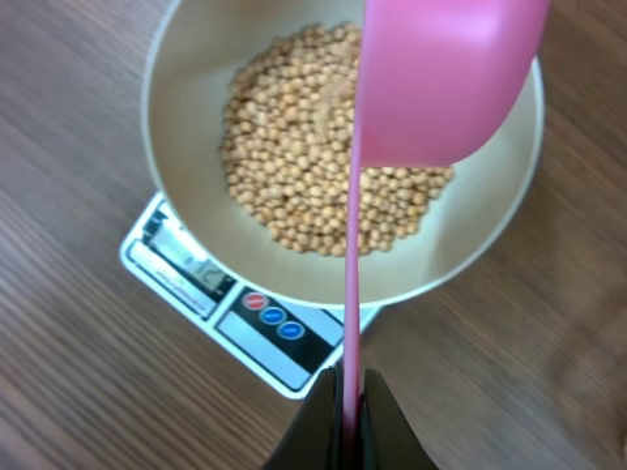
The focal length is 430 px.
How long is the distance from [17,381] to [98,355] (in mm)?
59

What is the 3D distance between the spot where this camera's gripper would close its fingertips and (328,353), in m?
0.169

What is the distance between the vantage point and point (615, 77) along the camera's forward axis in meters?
0.258

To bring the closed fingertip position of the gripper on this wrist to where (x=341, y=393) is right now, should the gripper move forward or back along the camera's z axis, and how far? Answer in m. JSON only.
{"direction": "back", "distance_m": 0.018}

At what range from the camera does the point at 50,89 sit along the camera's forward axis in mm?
297

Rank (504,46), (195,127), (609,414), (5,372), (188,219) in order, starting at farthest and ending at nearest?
(5,372), (609,414), (195,127), (188,219), (504,46)

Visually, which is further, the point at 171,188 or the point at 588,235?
the point at 588,235

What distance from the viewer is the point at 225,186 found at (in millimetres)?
229

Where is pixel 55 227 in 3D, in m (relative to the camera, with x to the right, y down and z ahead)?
(-0.172, -0.005, 0.298)

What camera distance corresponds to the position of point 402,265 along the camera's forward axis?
0.206m

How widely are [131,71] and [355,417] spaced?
289 millimetres

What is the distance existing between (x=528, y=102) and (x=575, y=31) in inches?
5.65

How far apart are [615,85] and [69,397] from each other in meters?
0.418

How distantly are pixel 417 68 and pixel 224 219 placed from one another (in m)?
0.134

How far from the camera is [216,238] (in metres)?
0.195

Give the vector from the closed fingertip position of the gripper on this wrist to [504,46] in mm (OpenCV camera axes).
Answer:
(36, -79, 0)

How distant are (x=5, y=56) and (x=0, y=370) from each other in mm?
211

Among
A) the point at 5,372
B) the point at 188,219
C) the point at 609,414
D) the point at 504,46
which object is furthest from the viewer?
the point at 5,372

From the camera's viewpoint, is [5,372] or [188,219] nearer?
[188,219]

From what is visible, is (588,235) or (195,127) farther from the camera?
(588,235)

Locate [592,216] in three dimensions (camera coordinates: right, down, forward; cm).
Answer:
(18.2, -1.2, 26.0)

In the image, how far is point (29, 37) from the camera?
0.981 feet

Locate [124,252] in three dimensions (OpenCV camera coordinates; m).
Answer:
(-0.118, 0.011, 0.278)

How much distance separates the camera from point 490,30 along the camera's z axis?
0.306 ft

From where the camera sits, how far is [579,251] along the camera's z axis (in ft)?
0.857

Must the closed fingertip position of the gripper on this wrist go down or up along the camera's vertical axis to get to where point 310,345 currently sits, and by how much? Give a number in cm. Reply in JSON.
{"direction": "down", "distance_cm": 3.3}

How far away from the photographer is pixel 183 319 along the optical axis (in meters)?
0.288
